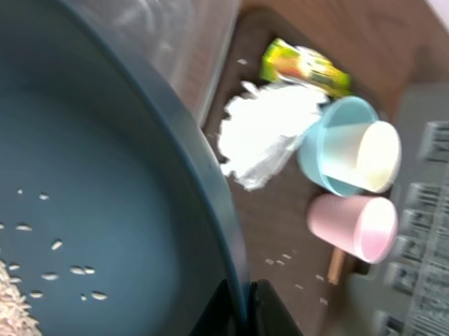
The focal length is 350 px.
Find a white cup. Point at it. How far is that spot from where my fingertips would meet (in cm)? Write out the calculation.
Where the fingertips would meet: at (237, 296), depth ≈ 9.5 cm
White cup: at (361, 152), depth ≈ 36.5 cm
Ahead = object depth - fingertip depth = 36.5 - 9.5 = 27.0 cm
Right of the fingertips ≈ 12.7 cm
Down from the fingertips ≈ -5.5 cm
Distance = sqrt(ahead^2 + right^2 + down^2) = sqrt(27.0^2 + 12.7^2 + (-5.5)^2) = 30.3 cm
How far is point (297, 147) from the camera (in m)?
0.428
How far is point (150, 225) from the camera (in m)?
0.132
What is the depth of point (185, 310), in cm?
13.0
